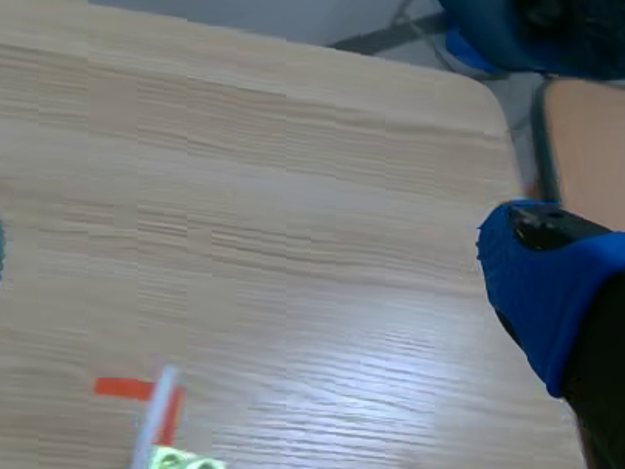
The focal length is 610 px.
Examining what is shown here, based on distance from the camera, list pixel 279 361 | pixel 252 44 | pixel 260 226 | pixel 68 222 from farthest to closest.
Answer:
pixel 252 44, pixel 260 226, pixel 68 222, pixel 279 361

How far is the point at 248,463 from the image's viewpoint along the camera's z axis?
0.31m

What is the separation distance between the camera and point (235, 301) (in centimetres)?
36.0

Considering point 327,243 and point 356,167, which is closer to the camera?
point 327,243

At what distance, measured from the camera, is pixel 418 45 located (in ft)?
5.44

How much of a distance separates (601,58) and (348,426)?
1.15 m

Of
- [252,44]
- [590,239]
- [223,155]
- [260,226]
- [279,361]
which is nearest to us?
[590,239]

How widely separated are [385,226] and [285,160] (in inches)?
3.40

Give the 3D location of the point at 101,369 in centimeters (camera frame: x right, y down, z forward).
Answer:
(-11.1, 7.0, 31.8)

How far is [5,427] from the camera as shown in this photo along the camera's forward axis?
0.952ft

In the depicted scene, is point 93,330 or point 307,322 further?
point 307,322

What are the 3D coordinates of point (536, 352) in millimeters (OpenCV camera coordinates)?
(37, 19, 102)

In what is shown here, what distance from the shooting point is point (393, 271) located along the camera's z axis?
39.8cm

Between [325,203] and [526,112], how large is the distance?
24.0 cm

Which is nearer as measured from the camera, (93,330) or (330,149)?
(93,330)

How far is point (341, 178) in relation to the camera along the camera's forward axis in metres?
0.44

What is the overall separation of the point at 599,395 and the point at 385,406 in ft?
0.86

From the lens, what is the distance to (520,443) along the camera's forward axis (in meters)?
0.34

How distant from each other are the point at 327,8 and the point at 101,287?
1303 millimetres

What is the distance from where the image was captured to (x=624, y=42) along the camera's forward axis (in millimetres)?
1216

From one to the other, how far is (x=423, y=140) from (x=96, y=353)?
291mm

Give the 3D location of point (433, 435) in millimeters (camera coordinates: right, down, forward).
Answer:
(66, 109, 337)

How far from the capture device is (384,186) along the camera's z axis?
44.2 centimetres
